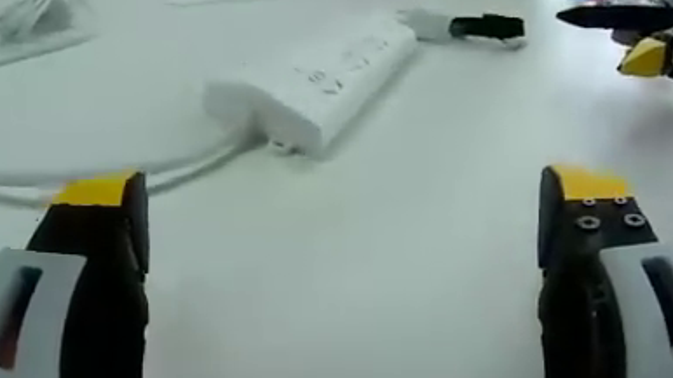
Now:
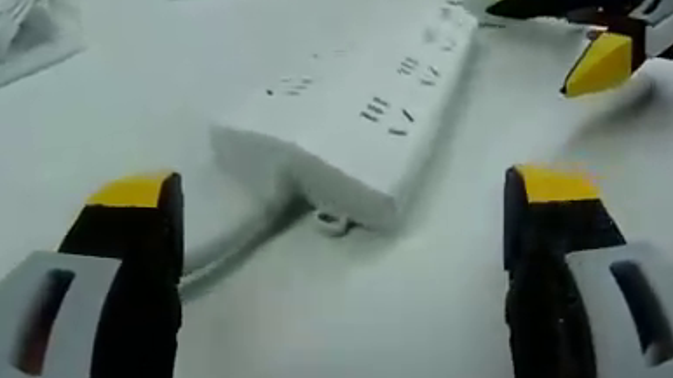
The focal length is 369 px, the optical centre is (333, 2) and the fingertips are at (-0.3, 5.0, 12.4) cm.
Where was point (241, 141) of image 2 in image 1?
[228, 90]
